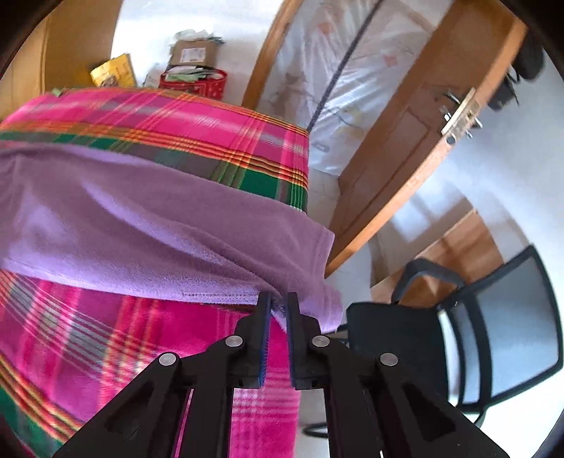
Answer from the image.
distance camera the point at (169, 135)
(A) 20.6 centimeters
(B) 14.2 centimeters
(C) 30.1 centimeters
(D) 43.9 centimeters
A
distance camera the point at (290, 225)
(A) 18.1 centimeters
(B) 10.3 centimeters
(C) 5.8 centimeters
A
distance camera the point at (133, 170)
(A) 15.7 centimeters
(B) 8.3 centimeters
A
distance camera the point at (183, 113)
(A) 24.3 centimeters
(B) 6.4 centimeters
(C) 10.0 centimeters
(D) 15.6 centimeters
A
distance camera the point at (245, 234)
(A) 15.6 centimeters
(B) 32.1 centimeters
A
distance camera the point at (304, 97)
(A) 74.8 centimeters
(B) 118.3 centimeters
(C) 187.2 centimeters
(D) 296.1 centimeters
B
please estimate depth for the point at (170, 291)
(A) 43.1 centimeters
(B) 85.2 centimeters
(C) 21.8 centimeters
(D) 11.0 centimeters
D
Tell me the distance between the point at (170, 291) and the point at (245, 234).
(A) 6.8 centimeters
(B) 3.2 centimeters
A
